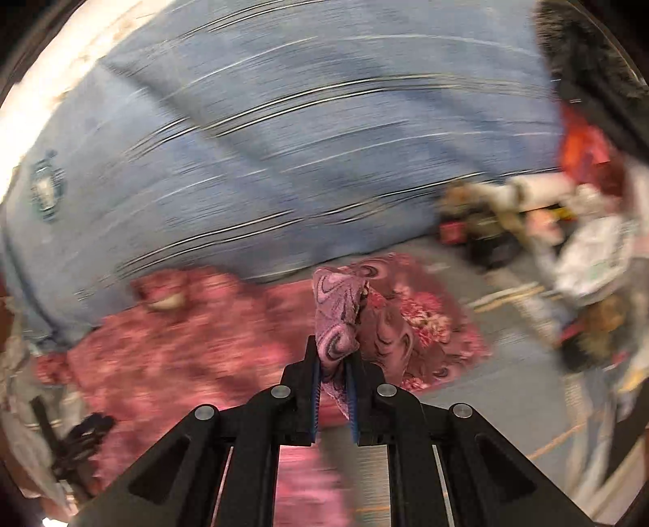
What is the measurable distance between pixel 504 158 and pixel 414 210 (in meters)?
0.159

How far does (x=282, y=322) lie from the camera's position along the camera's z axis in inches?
10.29

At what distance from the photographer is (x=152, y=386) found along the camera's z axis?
252 millimetres

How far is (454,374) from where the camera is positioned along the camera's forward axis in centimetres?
20.1

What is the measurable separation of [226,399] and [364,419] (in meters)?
0.209

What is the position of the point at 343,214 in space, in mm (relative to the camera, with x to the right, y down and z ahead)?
(18, -71, 287)

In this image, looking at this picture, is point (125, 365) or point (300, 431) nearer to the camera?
point (300, 431)

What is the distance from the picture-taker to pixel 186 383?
0.787 ft

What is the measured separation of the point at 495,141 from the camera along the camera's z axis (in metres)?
0.234

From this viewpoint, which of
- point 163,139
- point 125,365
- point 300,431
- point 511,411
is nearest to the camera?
point 300,431

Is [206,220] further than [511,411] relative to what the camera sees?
Yes

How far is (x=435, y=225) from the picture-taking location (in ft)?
1.022

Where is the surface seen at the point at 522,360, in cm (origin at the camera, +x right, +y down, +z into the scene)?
(19.9, 8.8, 18.6)

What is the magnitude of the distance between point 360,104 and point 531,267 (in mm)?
279

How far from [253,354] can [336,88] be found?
292 mm

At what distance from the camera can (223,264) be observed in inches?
12.55

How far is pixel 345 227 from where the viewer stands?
0.297 meters

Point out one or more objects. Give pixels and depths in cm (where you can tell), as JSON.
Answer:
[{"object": "white roll", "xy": [545, 190]}, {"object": "shirt", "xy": [182, 345], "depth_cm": 28.6}]
